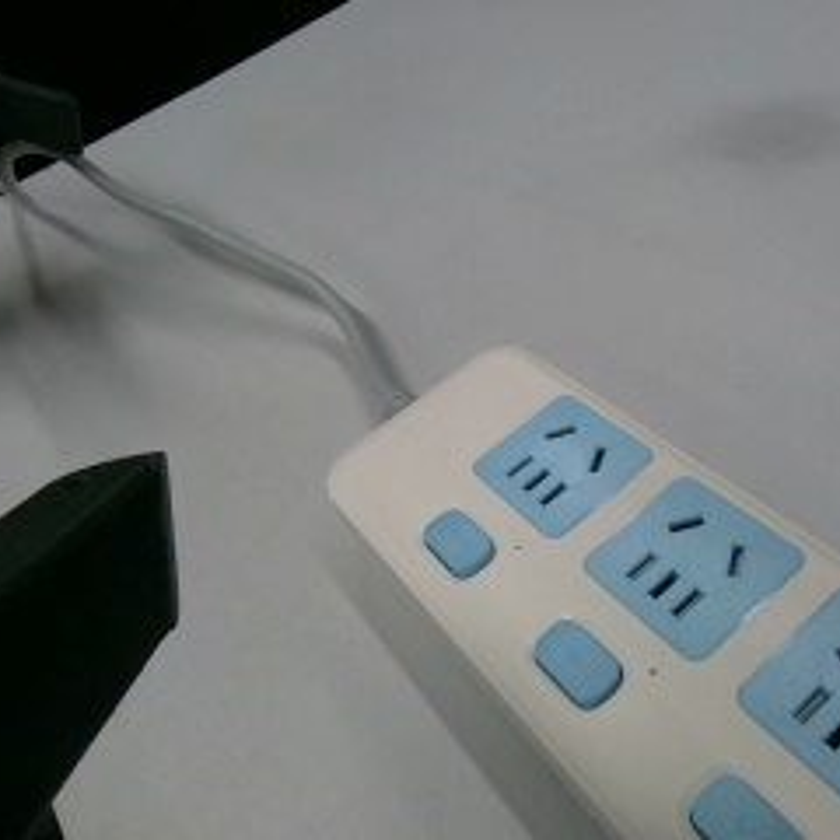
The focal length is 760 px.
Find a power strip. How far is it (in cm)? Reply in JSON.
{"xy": [694, 656], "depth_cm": 14.8}
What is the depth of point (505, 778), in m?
0.172
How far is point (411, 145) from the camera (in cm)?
39.7
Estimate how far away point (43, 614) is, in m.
0.067
